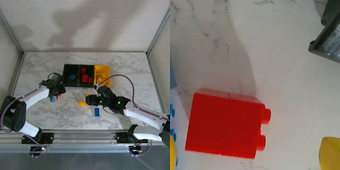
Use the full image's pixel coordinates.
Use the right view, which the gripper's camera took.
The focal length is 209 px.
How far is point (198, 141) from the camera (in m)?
0.111
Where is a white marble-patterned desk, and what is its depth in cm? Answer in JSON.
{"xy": [289, 62], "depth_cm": 14.4}
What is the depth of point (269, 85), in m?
0.144
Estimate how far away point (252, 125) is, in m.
0.113
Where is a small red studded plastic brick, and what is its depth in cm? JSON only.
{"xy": [228, 125], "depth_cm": 11.2}
